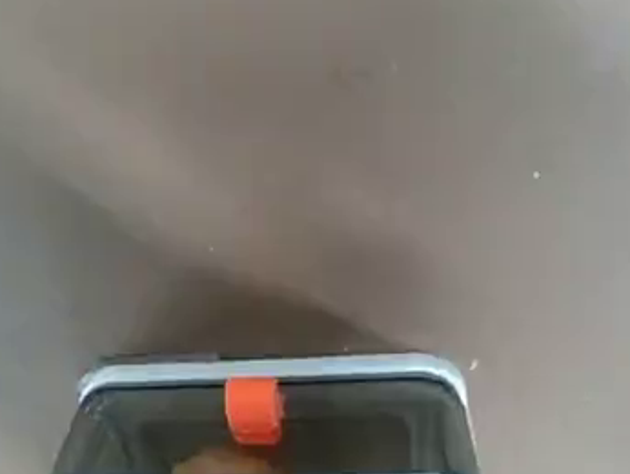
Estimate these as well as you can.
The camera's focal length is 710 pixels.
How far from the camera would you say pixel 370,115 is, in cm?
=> 18.4 cm
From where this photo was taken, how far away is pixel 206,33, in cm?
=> 17.3 cm
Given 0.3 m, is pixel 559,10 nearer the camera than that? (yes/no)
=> yes
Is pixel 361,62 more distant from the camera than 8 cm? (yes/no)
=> yes
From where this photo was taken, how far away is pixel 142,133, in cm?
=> 18.7 cm
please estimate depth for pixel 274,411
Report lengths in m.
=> 0.200 m
